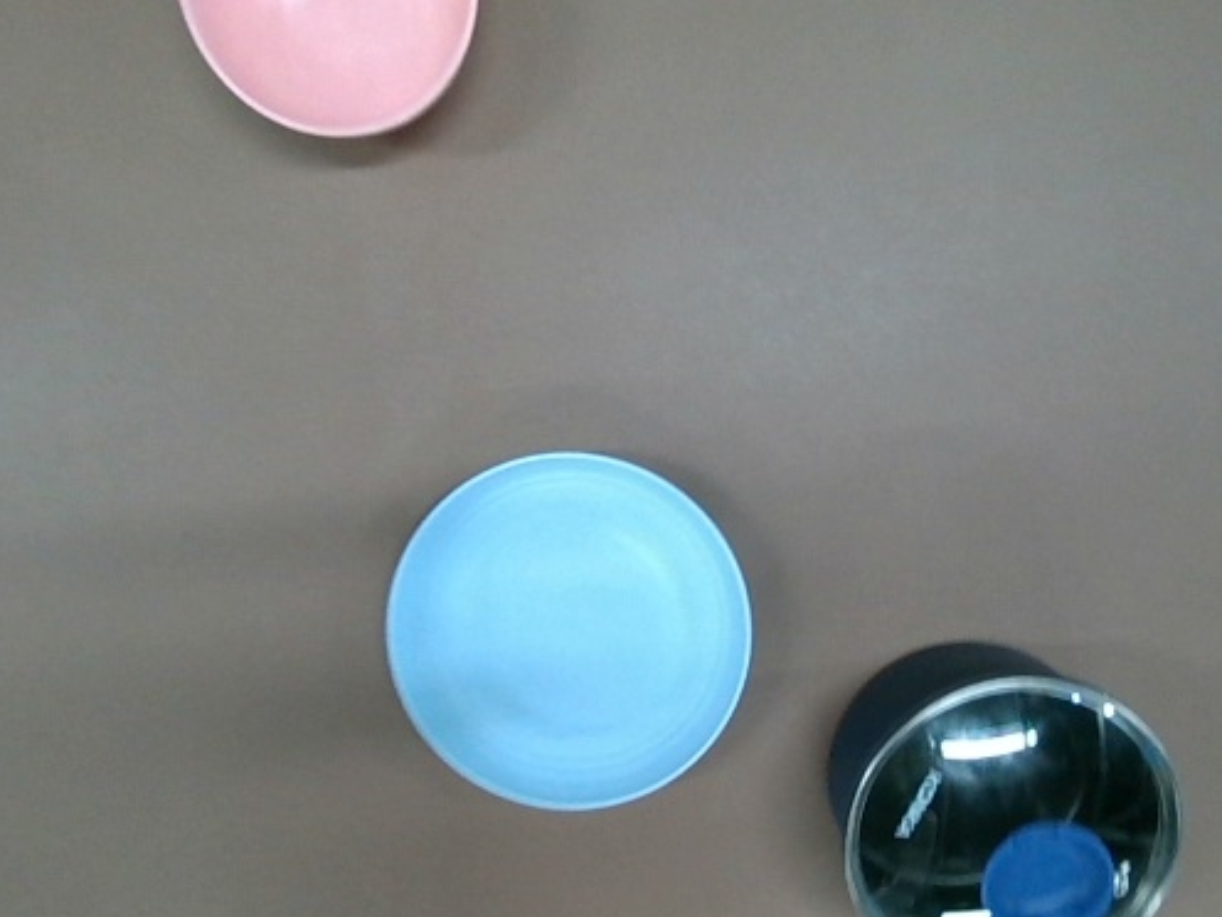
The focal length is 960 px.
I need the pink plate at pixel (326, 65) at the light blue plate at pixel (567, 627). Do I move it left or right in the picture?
Right.
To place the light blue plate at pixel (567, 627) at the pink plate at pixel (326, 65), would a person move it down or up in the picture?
Up.
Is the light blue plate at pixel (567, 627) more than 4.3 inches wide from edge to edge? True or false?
True.
